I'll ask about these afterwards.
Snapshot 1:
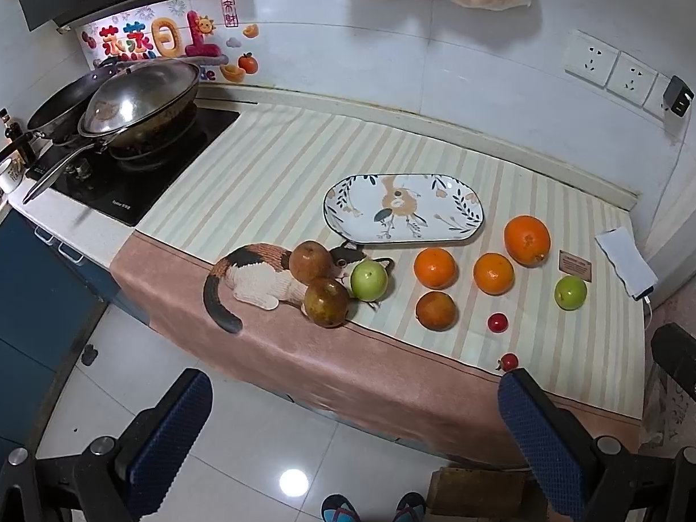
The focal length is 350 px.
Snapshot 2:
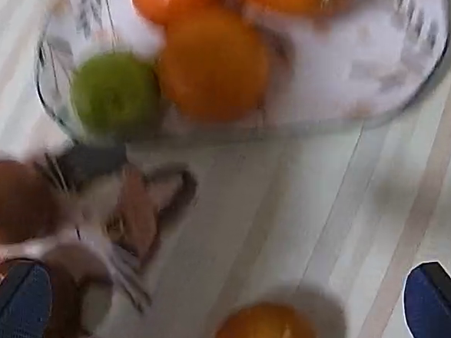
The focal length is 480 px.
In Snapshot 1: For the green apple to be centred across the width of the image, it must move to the left.
